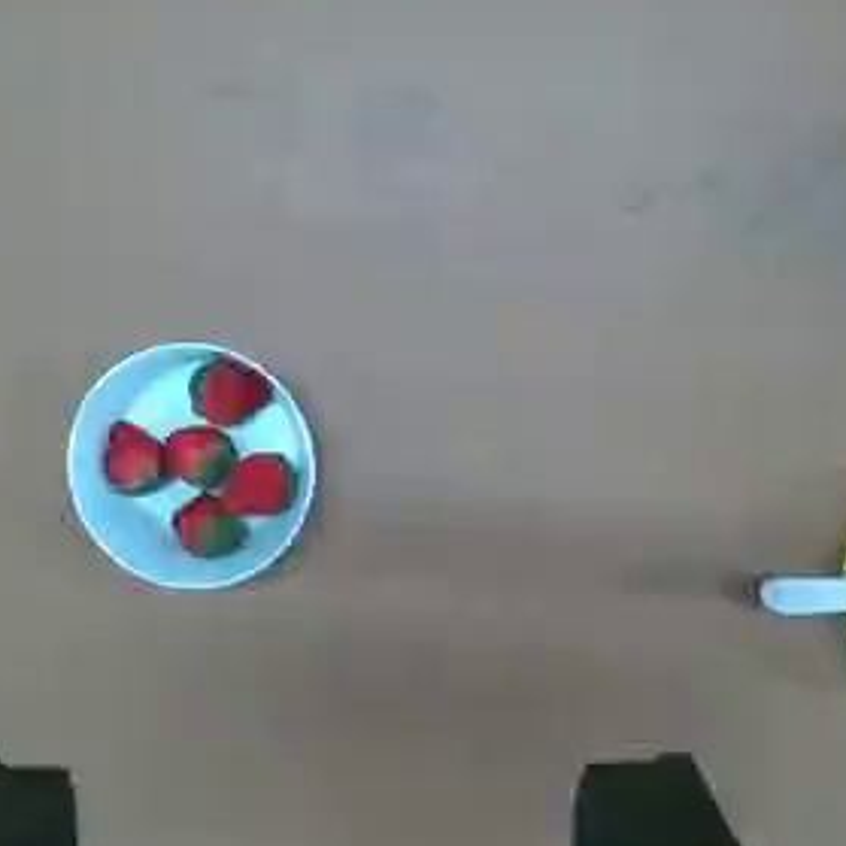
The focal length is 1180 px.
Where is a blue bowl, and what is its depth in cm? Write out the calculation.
Pixel: (147, 386)
Endpoints: (68, 466), (313, 466)
Apparent size = 313 - 68 = 245 px
Physical size: about 11.8 cm
Depth = focal length * physical size / apparent size = 1180 * 11.8 / 245 = 56.8 cm
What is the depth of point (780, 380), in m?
0.60
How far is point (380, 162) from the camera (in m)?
0.59
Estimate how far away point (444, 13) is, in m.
0.58
